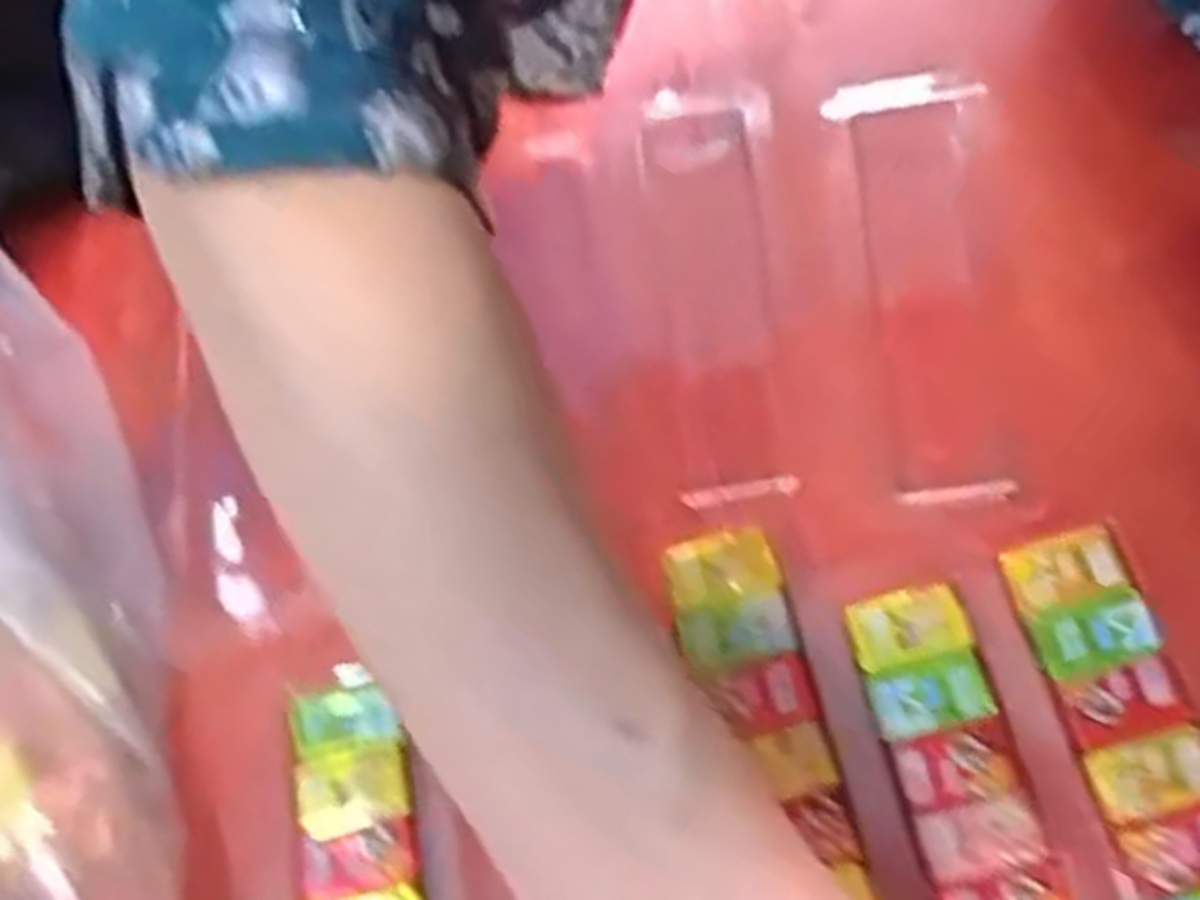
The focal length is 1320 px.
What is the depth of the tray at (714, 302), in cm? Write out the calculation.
Edge pixels: (697, 91), (735, 506)
Real span ~ 11.2 cm
Apparent span = sqrt((735 - 697)**2 + (506 - 91)**2) = 417 px
Depth = focal length * real span / apparent span = 1320 * 11.2 / 417 = 35.5 cm
